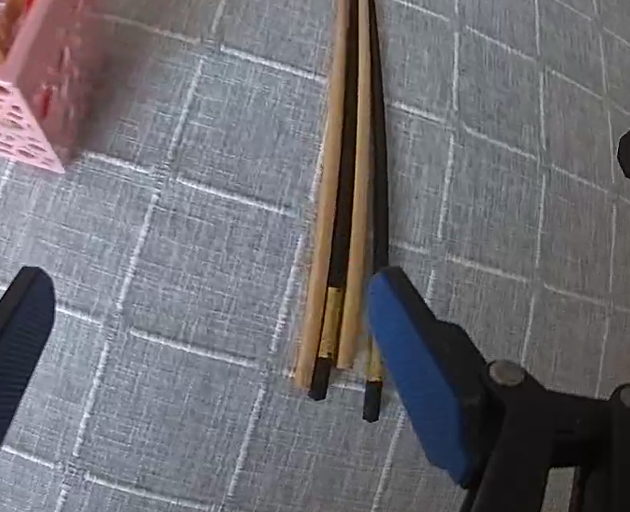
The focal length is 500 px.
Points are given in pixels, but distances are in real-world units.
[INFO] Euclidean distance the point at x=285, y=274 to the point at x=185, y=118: 87 millimetres.
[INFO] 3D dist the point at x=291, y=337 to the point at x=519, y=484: 165 millimetres.
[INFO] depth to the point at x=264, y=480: 212 millimetres.
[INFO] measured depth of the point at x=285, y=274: 227 millimetres.
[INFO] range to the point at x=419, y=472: 233 millimetres.
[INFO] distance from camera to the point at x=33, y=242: 194 millimetres.
